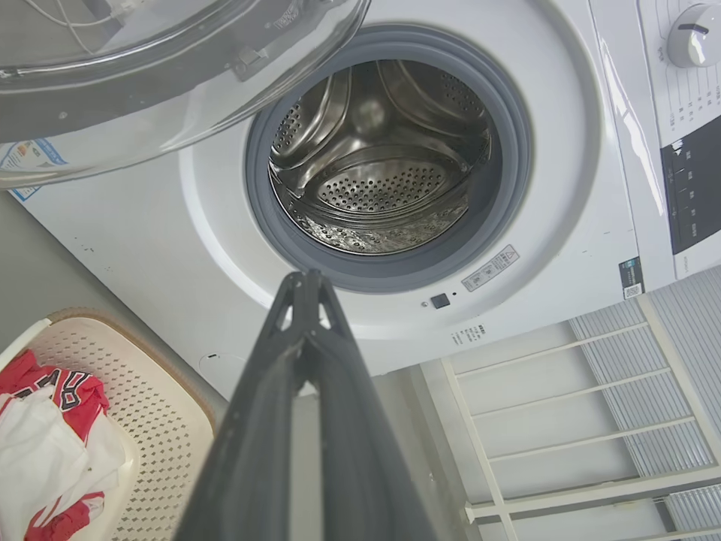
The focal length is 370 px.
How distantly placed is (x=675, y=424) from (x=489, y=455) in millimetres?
857

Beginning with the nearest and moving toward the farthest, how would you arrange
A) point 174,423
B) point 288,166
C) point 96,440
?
point 96,440
point 174,423
point 288,166

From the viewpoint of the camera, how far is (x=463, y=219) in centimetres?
52.6

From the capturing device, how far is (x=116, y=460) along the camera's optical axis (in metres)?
0.441

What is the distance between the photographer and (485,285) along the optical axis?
55.4 cm

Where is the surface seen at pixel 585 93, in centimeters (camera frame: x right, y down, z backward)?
(23.3, -18.4, -40.2)

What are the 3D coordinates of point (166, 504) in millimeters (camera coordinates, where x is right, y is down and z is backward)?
(-255, 310, -458)

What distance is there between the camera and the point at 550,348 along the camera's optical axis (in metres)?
1.982

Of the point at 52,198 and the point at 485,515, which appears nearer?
the point at 52,198

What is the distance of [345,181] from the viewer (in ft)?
2.850

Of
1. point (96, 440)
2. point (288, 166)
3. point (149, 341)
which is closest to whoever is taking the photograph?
point (96, 440)

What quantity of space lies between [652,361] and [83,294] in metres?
2.285

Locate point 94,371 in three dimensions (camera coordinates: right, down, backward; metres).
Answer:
(-0.354, 0.136, -0.449)

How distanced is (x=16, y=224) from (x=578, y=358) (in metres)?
2.207

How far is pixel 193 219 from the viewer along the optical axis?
47.4cm

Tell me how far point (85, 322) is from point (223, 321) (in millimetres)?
214

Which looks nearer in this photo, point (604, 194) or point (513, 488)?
point (604, 194)

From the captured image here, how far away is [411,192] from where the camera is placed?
88.8 cm

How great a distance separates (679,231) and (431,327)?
33.2 centimetres

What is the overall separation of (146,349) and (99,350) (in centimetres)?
5.9

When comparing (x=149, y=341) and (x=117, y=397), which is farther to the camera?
(x=149, y=341)

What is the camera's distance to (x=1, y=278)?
432 millimetres

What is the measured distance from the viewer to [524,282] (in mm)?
534
